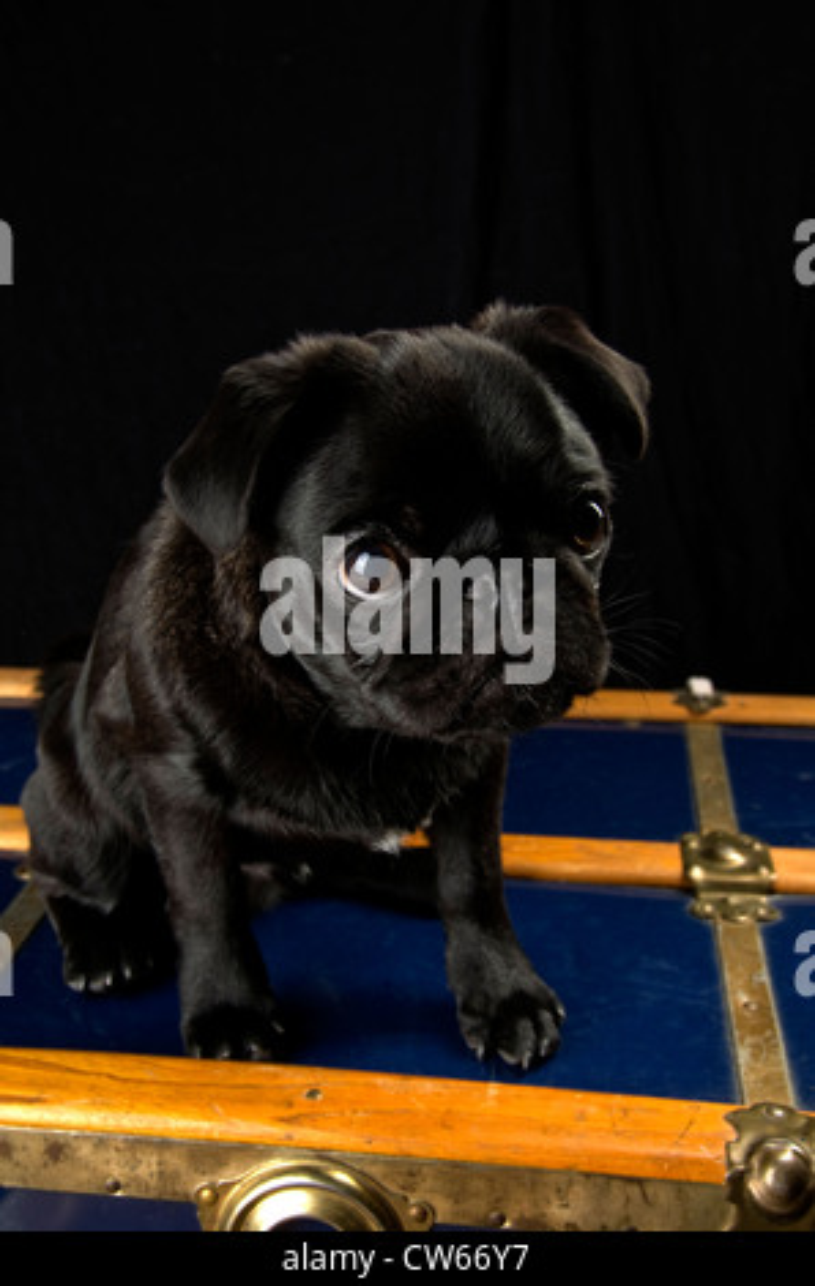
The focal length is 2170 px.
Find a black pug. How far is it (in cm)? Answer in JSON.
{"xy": [329, 726], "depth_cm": 70.1}
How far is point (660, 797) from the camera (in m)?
0.919
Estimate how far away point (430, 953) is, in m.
0.787
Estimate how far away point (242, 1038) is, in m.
0.713
